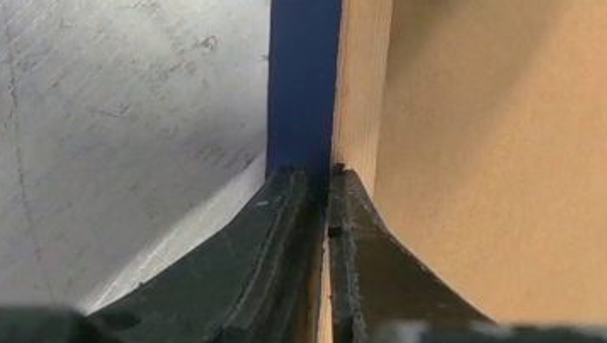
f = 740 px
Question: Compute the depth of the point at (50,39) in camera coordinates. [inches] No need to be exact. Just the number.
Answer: 5

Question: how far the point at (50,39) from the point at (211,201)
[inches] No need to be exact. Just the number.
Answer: 2

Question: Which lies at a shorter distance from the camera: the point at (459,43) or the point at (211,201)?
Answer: point at (211,201)

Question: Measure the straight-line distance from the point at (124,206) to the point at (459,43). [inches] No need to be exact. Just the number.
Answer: 4

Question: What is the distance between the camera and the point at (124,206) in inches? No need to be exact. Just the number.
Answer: 5

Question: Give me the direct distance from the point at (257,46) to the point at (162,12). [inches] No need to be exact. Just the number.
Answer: 1

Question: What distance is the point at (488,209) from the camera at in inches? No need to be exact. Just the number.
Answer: 9

